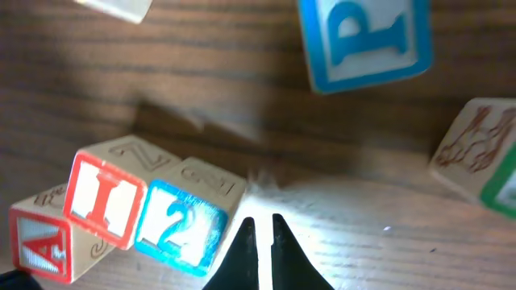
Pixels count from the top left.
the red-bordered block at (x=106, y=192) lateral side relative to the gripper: Left.
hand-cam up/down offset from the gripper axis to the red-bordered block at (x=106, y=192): 0.017 m up.
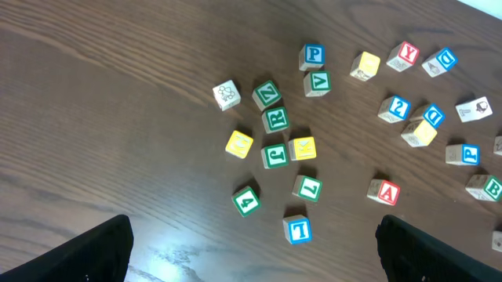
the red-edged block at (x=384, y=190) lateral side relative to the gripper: Right.
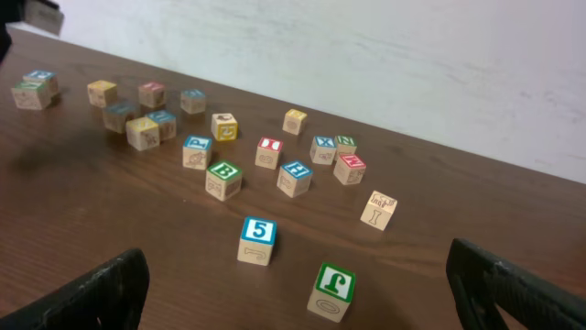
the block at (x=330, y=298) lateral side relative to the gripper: Right.
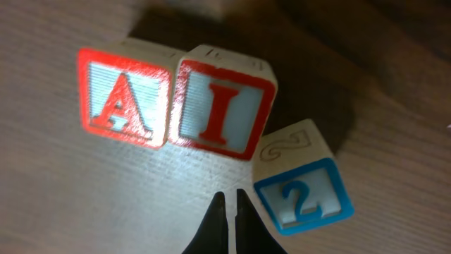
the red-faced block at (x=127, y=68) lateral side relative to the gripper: Left.
